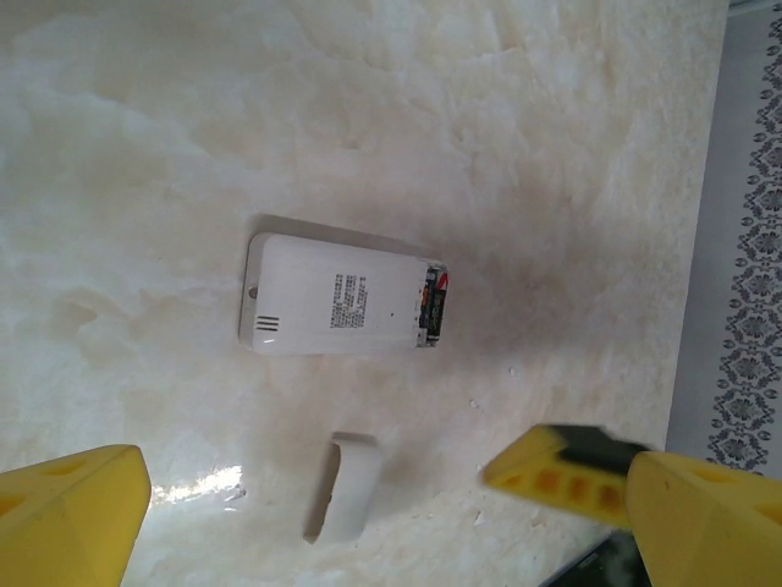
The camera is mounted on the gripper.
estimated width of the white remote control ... 2.0 inches
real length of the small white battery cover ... 2.4 inches
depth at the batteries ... 11.0 inches
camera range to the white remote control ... 8.8 inches
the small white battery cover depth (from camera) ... 10.5 inches
